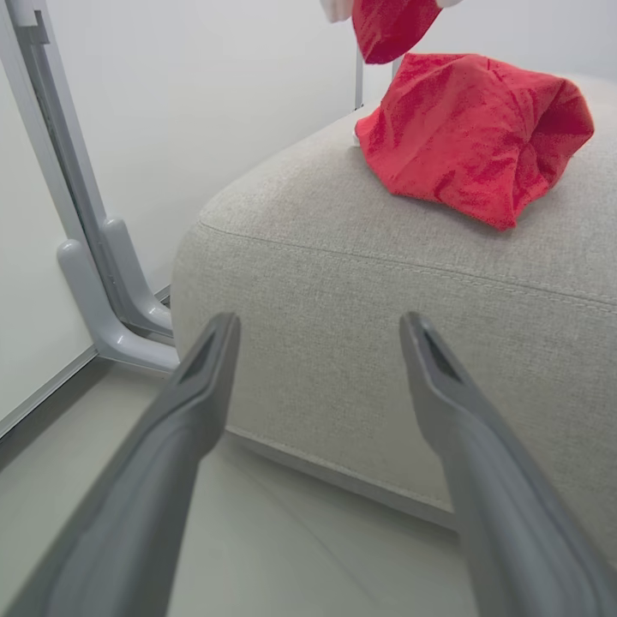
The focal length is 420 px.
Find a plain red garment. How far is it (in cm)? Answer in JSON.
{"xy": [475, 131], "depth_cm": 27.8}
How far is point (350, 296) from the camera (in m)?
0.307
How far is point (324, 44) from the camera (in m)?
1.113
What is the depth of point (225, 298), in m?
0.354
